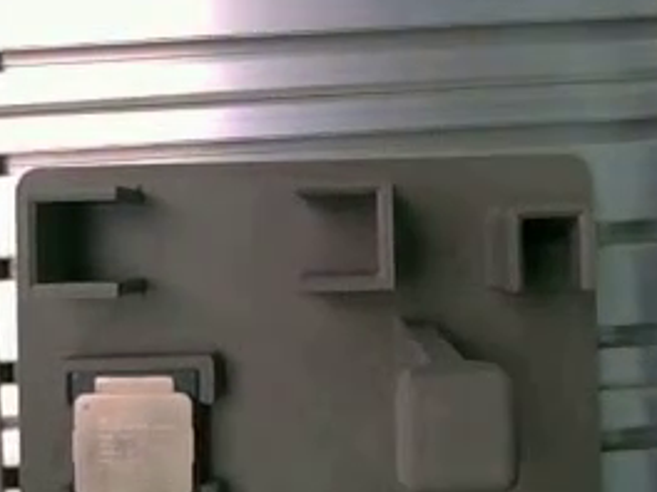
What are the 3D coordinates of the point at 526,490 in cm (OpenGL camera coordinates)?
(7.5, -9.3, -37.5)

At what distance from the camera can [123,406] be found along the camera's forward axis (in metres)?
0.362

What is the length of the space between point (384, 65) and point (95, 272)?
0.135 metres

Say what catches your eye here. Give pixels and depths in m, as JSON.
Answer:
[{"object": "cpu", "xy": [133, 446], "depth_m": 0.362}]

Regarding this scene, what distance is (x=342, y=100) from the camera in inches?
14.96

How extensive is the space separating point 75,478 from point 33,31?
0.170 meters

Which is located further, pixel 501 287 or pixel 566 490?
pixel 566 490

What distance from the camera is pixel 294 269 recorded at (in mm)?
374

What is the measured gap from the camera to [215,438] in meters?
0.377

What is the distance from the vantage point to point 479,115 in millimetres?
379

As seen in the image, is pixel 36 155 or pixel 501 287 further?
pixel 36 155

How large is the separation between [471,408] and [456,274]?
0.143 metres

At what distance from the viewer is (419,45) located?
379 mm

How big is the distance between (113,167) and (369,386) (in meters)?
0.128

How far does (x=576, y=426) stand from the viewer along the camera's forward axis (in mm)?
375

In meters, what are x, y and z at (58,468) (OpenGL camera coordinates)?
(-0.101, -0.083, -0.378)

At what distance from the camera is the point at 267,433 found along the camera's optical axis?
376mm
